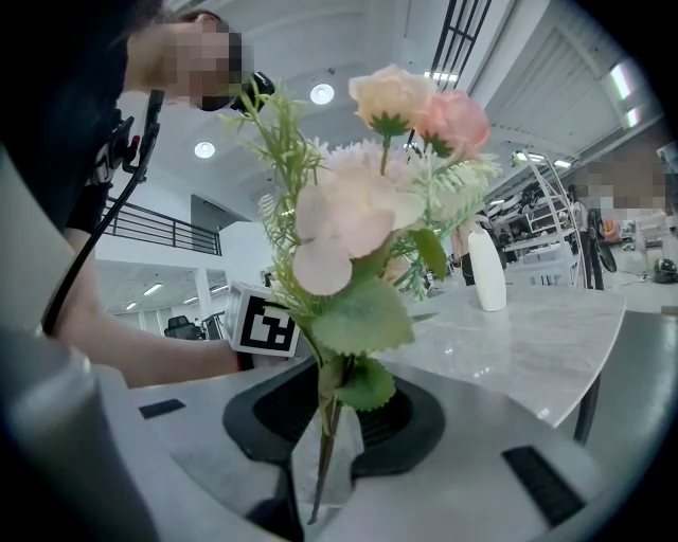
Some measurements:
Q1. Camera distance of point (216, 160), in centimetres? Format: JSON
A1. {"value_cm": 361.3}

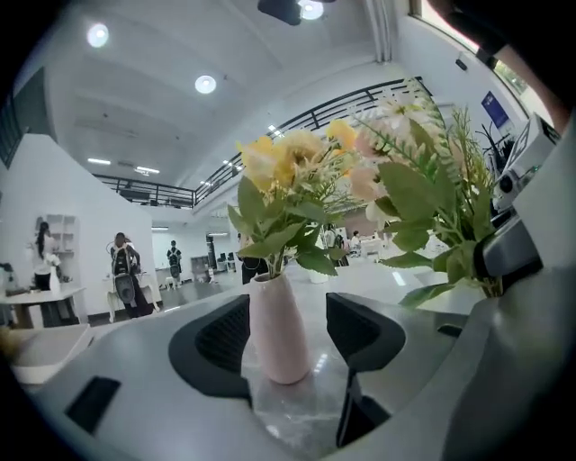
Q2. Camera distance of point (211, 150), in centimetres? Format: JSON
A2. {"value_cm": 467.8}

